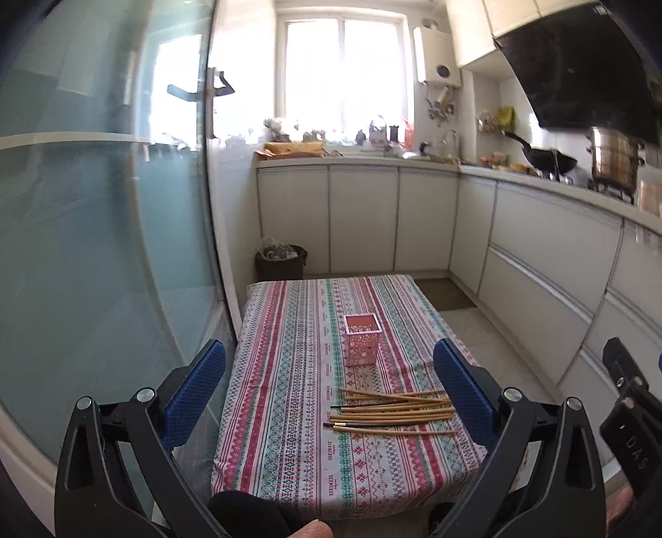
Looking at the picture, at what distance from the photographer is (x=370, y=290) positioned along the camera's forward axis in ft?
2.900

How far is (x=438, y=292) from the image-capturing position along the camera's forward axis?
4.871 ft

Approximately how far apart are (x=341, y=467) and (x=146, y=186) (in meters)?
0.504

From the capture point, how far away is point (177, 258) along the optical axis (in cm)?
35.5

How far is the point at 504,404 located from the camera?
0.199 feet

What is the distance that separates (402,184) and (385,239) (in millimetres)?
347

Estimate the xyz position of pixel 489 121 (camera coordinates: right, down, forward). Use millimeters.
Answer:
(1108, -1050, 1305)

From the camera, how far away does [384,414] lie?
1.410 ft

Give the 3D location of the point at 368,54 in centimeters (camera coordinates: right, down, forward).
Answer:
(31.2, -180.8, 155.0)

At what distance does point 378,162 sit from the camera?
4.297 ft

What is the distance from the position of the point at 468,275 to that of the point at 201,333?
4.600 ft

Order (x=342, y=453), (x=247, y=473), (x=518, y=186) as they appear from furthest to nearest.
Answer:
(x=518, y=186) > (x=342, y=453) > (x=247, y=473)

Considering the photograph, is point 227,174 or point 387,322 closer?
point 387,322

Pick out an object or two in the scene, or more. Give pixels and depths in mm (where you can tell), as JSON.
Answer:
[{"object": "pink holder", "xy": [362, 339], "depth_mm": 531}, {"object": "glass door", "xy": [103, 247]}, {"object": "table", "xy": [281, 372], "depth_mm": 540}, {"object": "chopsticks", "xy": [392, 411], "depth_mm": 438}]

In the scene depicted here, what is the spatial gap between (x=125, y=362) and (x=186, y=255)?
0.241 m

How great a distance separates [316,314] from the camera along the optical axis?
0.758 metres

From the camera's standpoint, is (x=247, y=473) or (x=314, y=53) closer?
(x=247, y=473)

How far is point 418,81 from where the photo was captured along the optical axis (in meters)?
1.519
